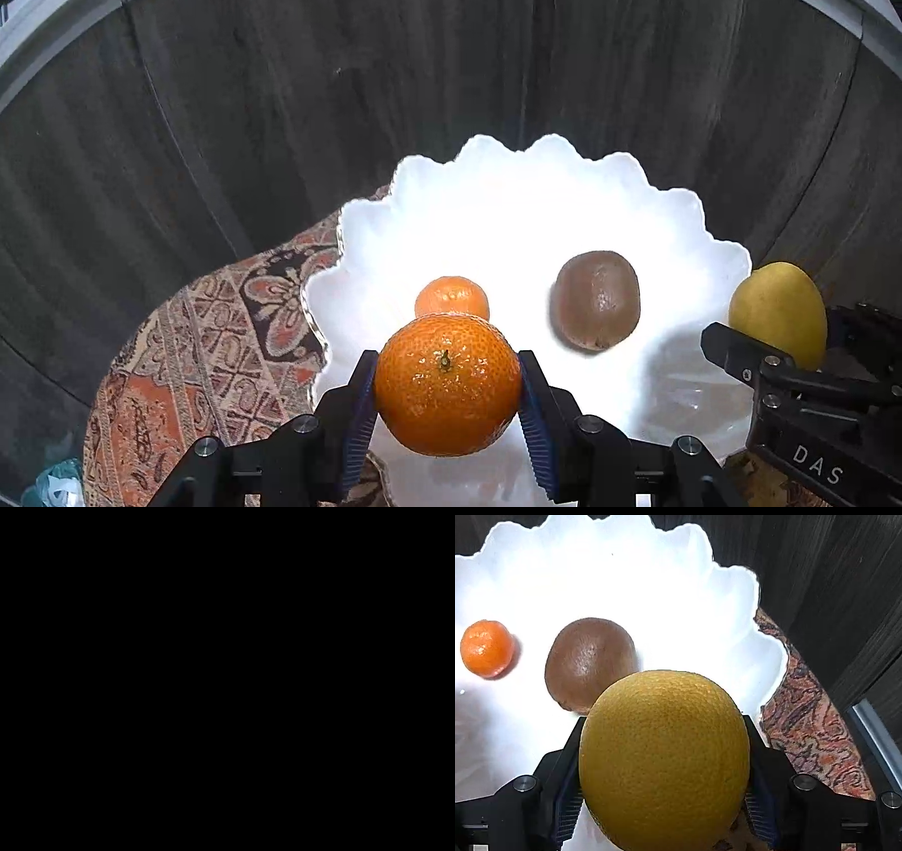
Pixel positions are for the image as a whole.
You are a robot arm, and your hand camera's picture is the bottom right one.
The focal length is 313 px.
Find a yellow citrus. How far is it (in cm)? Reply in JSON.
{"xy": [664, 765], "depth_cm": 7.3}
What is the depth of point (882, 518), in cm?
17.7
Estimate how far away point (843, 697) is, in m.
0.29
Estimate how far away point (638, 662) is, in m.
0.23
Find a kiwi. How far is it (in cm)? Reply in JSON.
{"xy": [589, 662], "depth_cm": 17.9}
